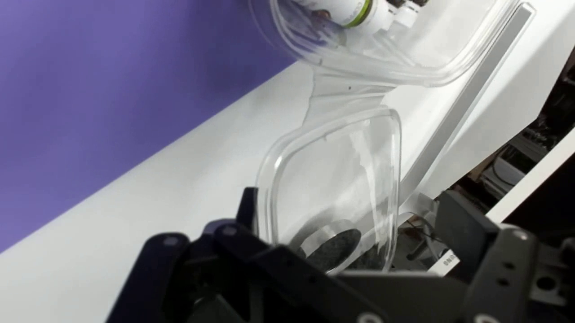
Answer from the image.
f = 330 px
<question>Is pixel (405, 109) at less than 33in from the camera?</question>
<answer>Yes</answer>
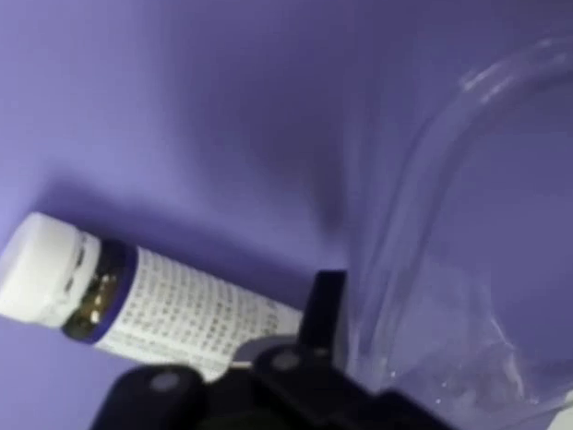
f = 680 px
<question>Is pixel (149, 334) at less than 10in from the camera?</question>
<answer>Yes</answer>
